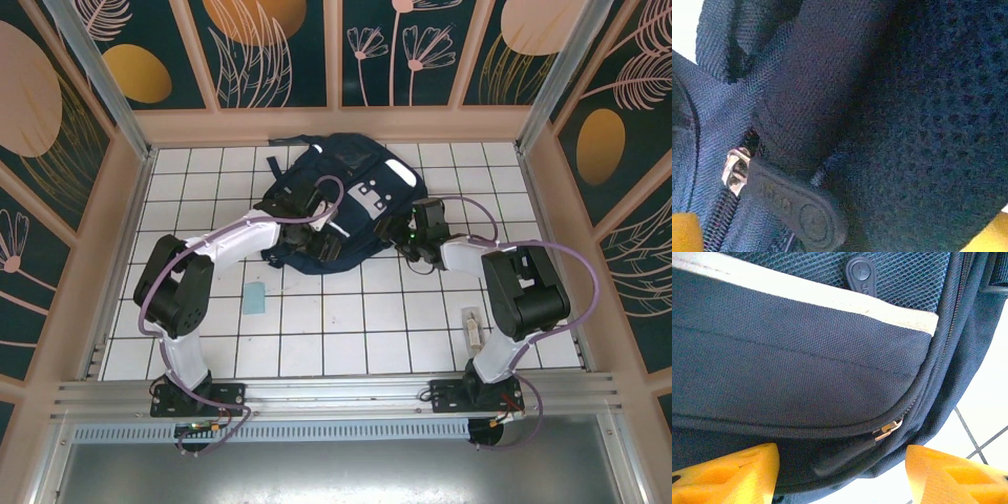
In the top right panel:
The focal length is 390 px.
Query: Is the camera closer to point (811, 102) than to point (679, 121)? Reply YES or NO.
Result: YES.
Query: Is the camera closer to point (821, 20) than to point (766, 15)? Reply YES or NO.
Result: YES.
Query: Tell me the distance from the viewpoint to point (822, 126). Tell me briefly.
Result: Looks like 7.9 centimeters.
